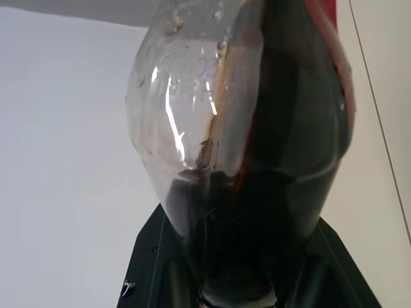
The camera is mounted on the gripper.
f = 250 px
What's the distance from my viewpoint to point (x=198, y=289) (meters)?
Point (x=198, y=289) sits 0.066 m from the camera.
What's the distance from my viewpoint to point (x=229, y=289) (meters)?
Point (x=229, y=289) sits 0.066 m from the camera.
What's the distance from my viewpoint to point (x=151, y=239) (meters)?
Point (x=151, y=239) sits 0.068 m from the camera.
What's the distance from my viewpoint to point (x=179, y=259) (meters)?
Point (x=179, y=259) sits 0.064 m from the camera.
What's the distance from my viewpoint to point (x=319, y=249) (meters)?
Point (x=319, y=249) sits 0.068 m from the camera.
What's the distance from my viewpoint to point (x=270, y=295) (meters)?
Point (x=270, y=295) sits 0.067 m from the camera.
